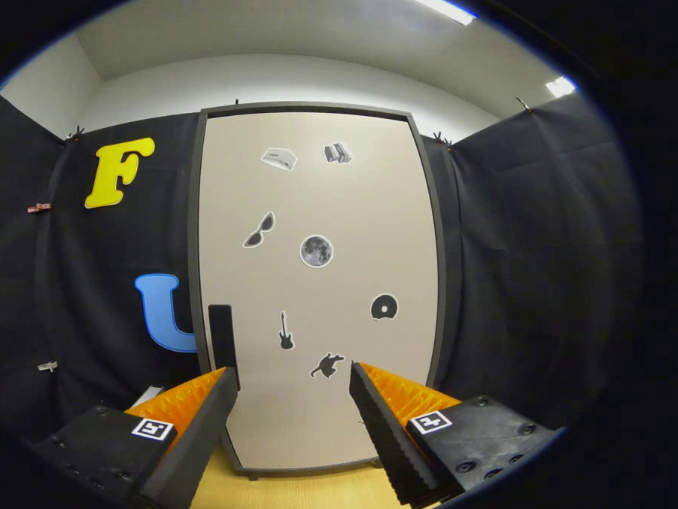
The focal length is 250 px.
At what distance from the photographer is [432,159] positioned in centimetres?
112.8

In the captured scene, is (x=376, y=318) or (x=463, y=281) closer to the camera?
(x=376, y=318)

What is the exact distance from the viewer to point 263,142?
0.339 metres

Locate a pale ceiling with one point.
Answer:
[284,20]

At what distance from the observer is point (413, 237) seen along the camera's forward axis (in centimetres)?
38.1

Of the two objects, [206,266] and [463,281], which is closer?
[206,266]

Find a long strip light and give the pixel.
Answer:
(427, 1)

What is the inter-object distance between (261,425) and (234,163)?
488 millimetres

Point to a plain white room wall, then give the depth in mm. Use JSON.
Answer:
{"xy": [284, 80], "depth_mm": 904}

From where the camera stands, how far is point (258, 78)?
2.829ft

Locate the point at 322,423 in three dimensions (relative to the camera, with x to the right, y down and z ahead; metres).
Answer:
(-0.010, 0.326, 0.325)

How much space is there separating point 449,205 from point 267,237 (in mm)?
1075

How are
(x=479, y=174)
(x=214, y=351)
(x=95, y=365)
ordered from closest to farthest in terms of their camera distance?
(x=214, y=351), (x=95, y=365), (x=479, y=174)

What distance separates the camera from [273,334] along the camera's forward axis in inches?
12.47

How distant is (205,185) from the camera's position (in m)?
0.312

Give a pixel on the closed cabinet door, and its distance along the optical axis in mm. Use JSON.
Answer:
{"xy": [317, 284], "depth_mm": 337}

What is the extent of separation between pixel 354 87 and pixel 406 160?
104.9cm

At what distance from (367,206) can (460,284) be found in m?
0.994

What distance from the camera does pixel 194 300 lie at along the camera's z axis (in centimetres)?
29.7

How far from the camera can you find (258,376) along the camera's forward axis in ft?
1.006

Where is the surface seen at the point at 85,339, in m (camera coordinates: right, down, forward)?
(-0.876, 0.352, 0.466)
